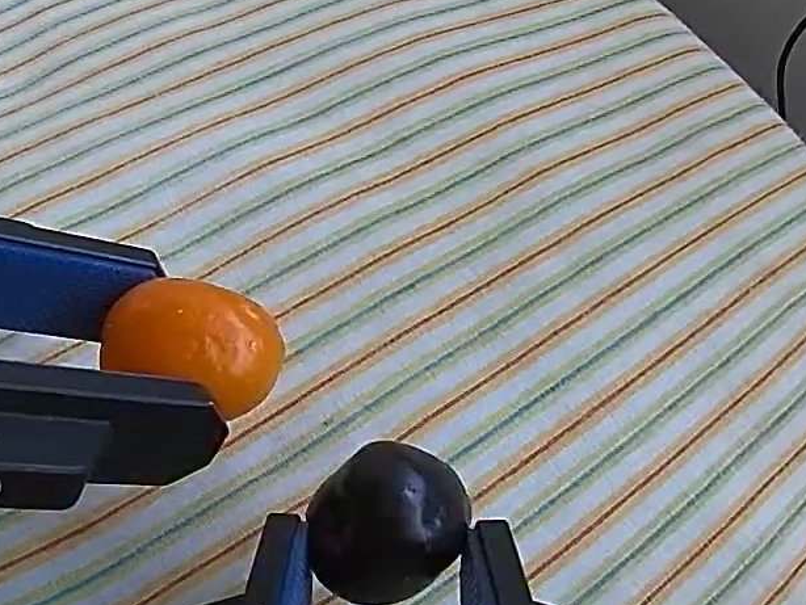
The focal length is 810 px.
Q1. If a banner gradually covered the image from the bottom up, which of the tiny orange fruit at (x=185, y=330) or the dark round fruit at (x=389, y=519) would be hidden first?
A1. the dark round fruit

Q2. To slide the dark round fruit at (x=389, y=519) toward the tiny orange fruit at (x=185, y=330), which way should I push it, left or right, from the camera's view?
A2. left

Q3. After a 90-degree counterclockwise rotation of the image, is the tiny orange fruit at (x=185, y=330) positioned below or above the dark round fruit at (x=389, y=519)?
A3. below

